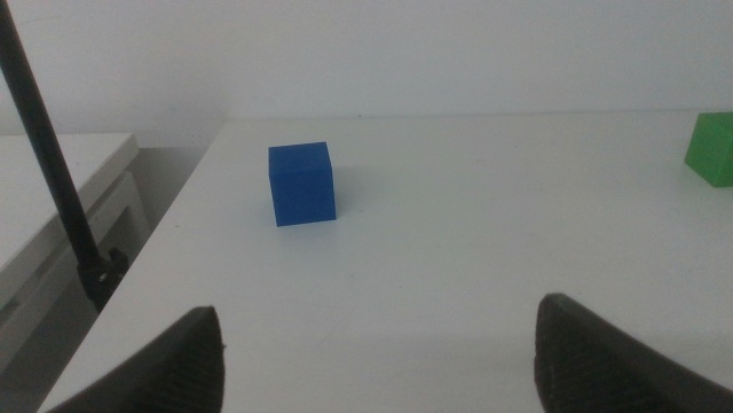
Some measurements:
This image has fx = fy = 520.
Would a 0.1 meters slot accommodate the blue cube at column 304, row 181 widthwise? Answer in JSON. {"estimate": true}
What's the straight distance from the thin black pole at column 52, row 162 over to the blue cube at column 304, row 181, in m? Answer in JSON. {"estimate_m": 0.215}
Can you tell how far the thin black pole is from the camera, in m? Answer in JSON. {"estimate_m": 0.441}
